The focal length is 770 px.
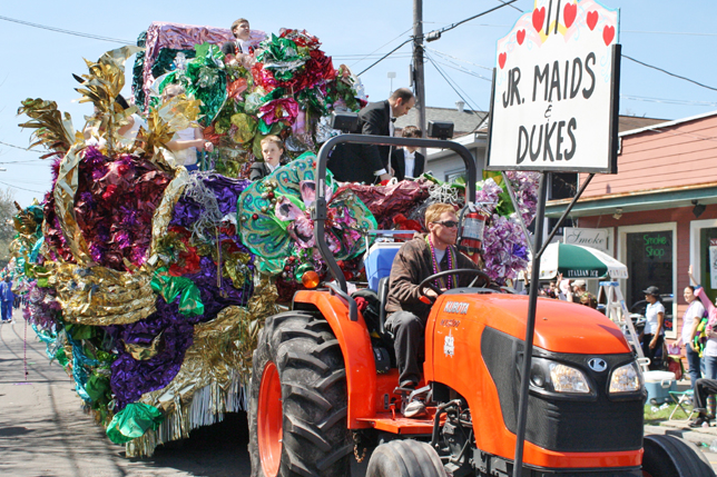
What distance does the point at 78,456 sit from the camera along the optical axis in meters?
7.06

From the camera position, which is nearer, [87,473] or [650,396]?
[87,473]

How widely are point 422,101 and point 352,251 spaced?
30.9 feet

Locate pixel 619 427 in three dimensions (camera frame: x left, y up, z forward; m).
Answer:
(-1.16, -0.84, 3.39)

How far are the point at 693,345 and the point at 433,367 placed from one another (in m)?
8.10

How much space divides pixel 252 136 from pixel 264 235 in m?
2.19

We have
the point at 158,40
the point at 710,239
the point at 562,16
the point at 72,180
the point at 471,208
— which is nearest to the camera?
the point at 562,16

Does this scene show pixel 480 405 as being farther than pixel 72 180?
No

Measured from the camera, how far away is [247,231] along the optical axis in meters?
5.98

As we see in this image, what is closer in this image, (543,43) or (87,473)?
(543,43)

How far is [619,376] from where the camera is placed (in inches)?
135

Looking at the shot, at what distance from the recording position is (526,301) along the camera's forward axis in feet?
12.7

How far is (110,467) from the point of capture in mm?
6572

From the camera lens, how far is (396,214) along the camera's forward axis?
619 cm

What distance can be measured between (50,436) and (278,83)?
4.35m

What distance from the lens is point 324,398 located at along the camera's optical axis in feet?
14.7

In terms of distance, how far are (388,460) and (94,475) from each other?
3748 millimetres

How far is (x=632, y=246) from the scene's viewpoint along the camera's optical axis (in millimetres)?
16267

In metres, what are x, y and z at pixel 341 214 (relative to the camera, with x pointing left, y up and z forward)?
(0.13, 0.18, 5.62)

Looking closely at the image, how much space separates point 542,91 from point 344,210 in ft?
8.03

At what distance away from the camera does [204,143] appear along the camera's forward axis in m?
7.53

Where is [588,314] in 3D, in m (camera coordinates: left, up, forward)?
(-1.13, -0.37, 3.75)

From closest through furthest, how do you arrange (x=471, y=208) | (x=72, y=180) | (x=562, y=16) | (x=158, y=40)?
(x=562, y=16)
(x=471, y=208)
(x=72, y=180)
(x=158, y=40)
